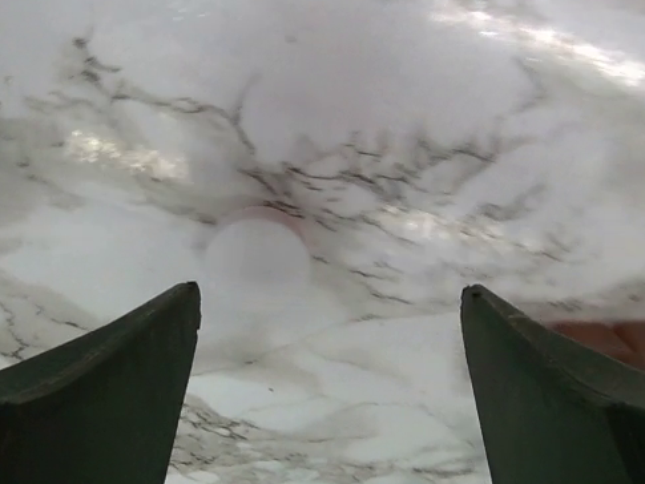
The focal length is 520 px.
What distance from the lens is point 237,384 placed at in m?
0.227

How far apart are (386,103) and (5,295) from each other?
16.0 cm

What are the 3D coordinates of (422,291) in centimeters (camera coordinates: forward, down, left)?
(21.4, 2.1, -4.1)

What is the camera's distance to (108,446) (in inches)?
3.81

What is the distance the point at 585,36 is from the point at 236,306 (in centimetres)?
16.5

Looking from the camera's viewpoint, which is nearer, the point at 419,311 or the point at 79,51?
the point at 79,51

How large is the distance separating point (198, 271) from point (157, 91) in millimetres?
69

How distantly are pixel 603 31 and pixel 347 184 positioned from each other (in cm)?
10.6

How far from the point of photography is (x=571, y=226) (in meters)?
0.206

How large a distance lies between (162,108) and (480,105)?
112mm

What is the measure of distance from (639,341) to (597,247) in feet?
0.140

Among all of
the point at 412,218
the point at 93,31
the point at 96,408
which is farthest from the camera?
the point at 412,218

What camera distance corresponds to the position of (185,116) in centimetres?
18.1

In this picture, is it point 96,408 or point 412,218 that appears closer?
point 96,408

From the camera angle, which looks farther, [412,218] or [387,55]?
[412,218]

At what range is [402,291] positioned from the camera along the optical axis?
0.214 meters

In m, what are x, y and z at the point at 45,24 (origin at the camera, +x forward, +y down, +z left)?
(0.167, -0.069, 0.088)

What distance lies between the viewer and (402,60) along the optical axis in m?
0.177

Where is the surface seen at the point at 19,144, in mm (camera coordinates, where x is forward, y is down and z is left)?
(182, -33, 103)

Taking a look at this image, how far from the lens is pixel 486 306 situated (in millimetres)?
120

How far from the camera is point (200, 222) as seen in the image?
196 millimetres

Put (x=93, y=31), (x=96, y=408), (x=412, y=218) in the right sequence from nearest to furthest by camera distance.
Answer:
(x=96, y=408), (x=93, y=31), (x=412, y=218)

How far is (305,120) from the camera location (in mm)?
183
